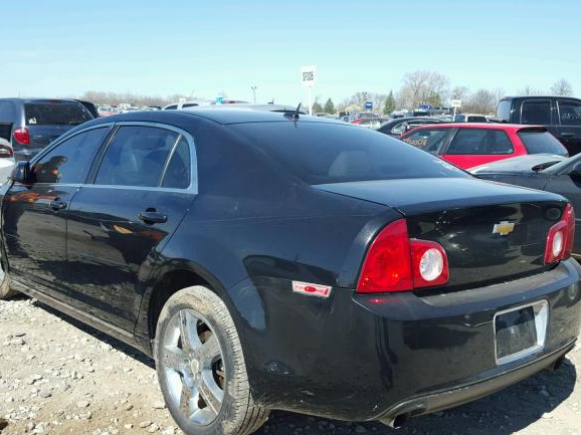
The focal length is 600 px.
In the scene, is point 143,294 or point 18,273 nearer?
point 143,294

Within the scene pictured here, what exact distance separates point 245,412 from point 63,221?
1.83m

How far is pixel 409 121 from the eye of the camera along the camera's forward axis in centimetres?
1800

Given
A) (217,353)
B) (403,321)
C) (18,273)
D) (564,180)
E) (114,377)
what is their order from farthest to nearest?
(564,180)
(18,273)
(114,377)
(217,353)
(403,321)

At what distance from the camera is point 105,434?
2866 mm

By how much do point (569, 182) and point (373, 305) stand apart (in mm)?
4290

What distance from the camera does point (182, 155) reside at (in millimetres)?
3121

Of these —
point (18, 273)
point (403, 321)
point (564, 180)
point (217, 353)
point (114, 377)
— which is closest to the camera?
point (403, 321)

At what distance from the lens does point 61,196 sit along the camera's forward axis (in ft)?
12.4

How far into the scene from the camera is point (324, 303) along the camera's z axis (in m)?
2.25

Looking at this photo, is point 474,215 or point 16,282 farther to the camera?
point 16,282

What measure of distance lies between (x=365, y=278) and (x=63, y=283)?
2298 mm

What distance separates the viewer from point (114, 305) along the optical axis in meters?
3.29

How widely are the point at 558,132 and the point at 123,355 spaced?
34.6 ft

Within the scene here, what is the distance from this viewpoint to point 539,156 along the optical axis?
776 cm

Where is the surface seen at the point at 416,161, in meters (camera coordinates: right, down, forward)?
(0.69, -0.31, 3.32)

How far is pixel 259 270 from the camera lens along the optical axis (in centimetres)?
244

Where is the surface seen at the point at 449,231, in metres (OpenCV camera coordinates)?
(0.63, 0.06, 2.37)

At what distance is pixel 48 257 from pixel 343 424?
2179 mm

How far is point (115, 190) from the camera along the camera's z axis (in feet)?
11.1

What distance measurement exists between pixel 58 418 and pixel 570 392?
109 inches

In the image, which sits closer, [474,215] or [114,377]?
[474,215]

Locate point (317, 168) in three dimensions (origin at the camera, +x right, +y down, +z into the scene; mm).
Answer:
(124, -230, 2805)
